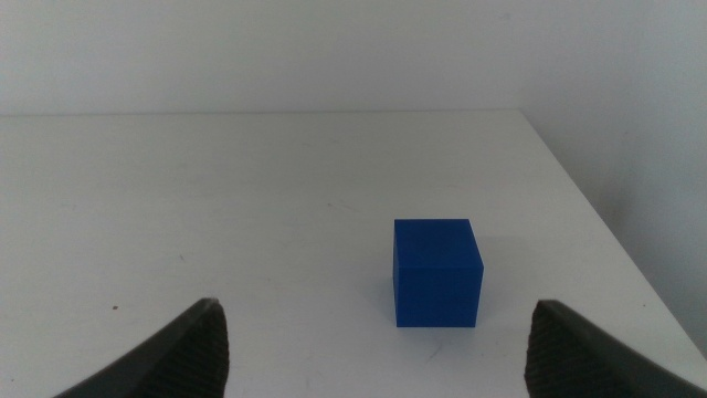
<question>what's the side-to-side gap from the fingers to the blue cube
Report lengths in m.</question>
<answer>0.045 m right</answer>
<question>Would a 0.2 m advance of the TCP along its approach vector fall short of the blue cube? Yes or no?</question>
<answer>no</answer>
